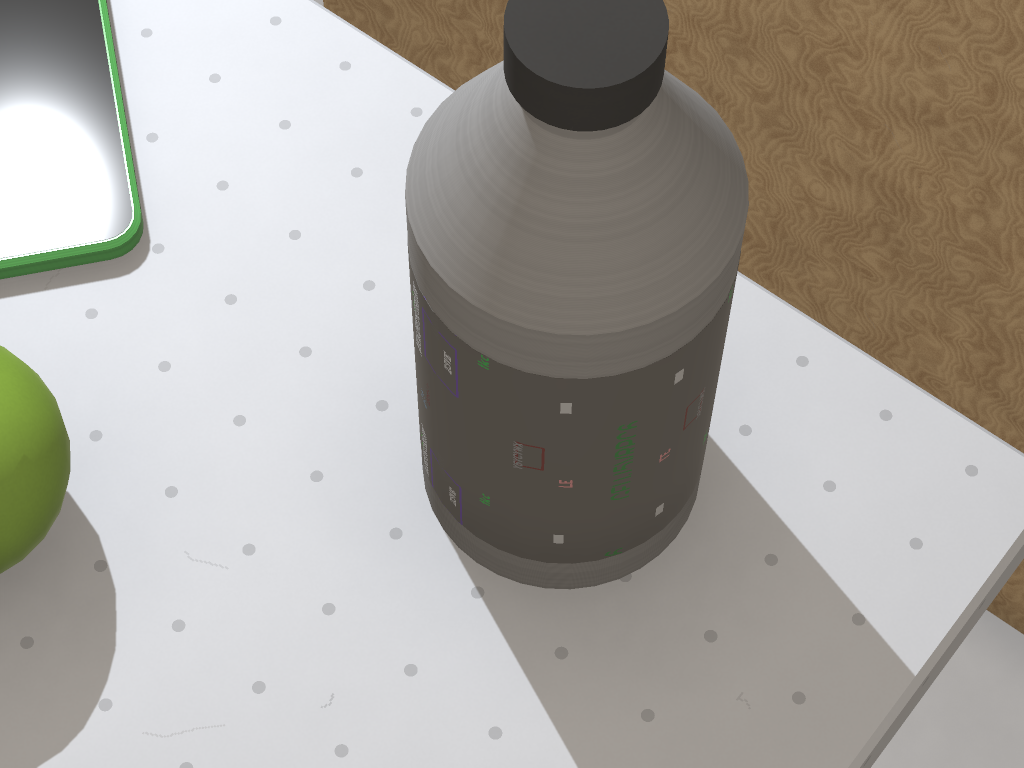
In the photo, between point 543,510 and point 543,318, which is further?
point 543,510

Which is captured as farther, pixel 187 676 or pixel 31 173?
pixel 31 173

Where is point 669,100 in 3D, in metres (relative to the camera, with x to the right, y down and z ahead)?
(0.030, -0.054, 0.420)

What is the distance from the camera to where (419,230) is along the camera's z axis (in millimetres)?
438

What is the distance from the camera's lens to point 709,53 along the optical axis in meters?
1.159

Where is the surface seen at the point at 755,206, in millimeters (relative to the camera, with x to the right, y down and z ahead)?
(137, -100, 1238)

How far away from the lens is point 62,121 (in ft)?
1.937

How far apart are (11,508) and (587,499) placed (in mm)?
131

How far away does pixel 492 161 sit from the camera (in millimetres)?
419

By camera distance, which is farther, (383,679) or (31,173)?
(31,173)

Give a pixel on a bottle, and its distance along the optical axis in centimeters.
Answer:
[571,294], 42.4 centimeters

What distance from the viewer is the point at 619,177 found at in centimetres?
41.3

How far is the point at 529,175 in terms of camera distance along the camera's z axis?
0.415 meters

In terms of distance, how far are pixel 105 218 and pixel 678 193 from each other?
0.206m

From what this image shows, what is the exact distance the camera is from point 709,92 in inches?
46.68

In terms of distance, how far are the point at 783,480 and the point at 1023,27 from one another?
1.649ft

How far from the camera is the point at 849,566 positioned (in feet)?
1.761
